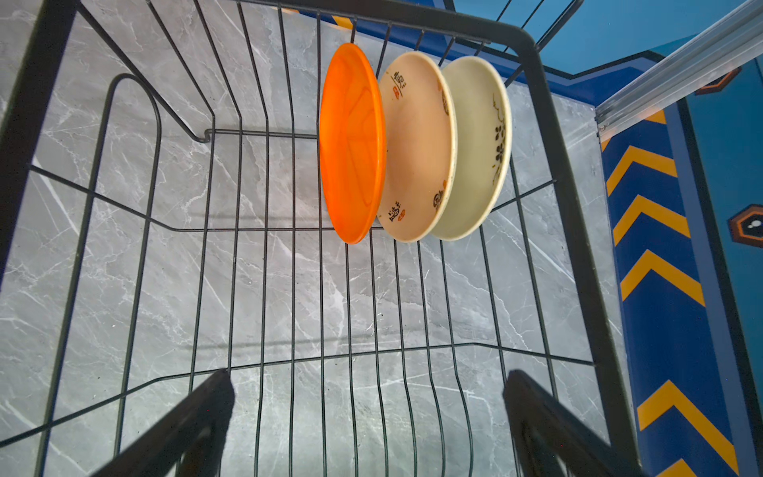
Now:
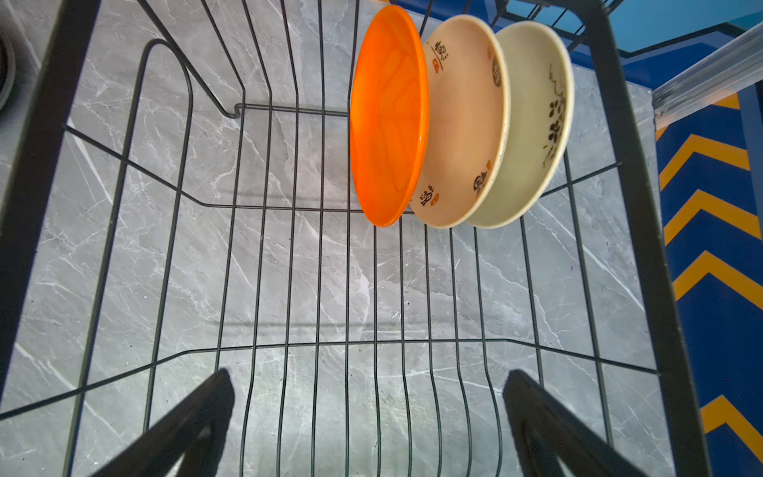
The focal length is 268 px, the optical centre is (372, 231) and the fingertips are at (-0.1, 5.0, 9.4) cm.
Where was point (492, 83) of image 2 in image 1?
[443, 111]
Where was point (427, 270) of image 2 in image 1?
[397, 281]
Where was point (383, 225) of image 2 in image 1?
[353, 241]
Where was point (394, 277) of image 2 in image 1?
[367, 290]
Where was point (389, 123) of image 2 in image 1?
[357, 143]
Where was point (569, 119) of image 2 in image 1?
[509, 144]
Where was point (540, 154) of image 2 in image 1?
[490, 172]
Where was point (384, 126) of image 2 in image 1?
[353, 147]
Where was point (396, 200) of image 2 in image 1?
[364, 217]
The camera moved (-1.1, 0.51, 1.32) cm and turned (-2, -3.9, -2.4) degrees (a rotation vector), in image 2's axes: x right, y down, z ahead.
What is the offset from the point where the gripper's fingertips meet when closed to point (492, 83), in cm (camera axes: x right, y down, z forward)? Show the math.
Match in image 1: (443, 111)
Lens distortion: small, but non-square pixels can throw off triangulation
Depth by eye ≈ 17.7 cm
Right of the camera ≈ 8.0 cm
Down from the camera ≈ -9.1 cm
From the fingertips = (right, down, depth) − fingertips = (8.0, -9.1, 17.7) − (-0.1, 5.0, 9.4) = (8.1, -14.1, 8.3) cm
Is that point where the fingertips would close? no
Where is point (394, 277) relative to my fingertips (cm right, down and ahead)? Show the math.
Match in image 1: (367, 290)
Lens distortion: small
With the camera's turn undone = (367, 290) rotated by (2, 3.9, 2.4) degrees = (383, 280)
Shift in x = 383 − 394 = -11 px
Pixels from centre = 383 − 372 = 11 px
Depth = (focal length × move right − pixels from centre × move ahead) ÷ shift = (268 × (-1.1) − 11 × 1.32) ÷ (-11) = (-294.8 − 14.52) ÷ (-11) = -309.32 ÷ (-11) = 28.1 cm
Right of the camera ≈ 2.3 cm
Down from the camera ≈ 4.5 cm
From the fingertips = (right, down, depth) − fingertips = (2.3, 4.5, 28.1) − (-0.1, 5.0, 9.4) = (2.4, -0.5, 18.7) cm
Is that point where the fingertips would close? no
